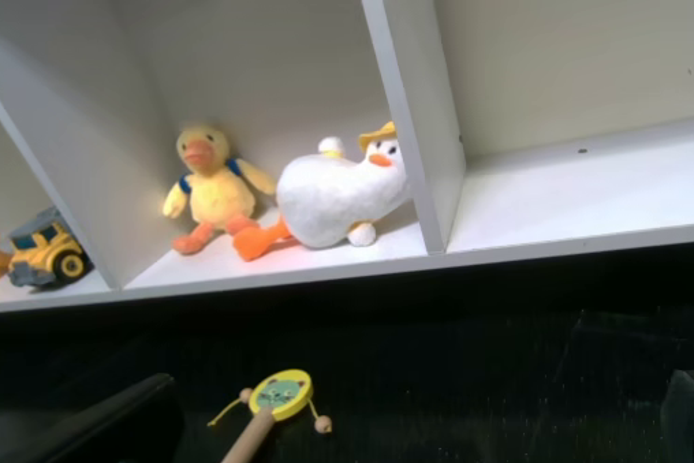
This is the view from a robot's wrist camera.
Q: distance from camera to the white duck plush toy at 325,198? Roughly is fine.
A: 34 centimeters
